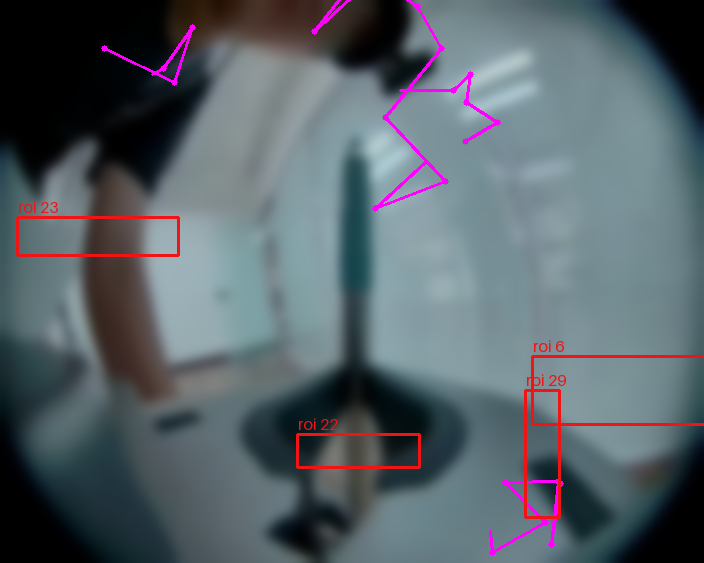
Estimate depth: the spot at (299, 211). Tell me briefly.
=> Approximately 1.18 meters.
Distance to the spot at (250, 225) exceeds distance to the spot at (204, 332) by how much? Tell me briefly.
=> I'd say 0.46 meters.
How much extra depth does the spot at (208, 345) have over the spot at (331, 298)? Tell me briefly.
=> Around 0.82 meters, I think.
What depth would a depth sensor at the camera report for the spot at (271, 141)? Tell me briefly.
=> Around 1.65 meters.
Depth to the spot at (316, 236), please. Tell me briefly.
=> Maybe 1.03 meters.
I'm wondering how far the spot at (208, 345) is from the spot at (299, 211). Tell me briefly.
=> It comes to 2.28 meters.
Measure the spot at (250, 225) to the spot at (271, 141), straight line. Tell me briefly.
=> Best guess: 1.27 meters.
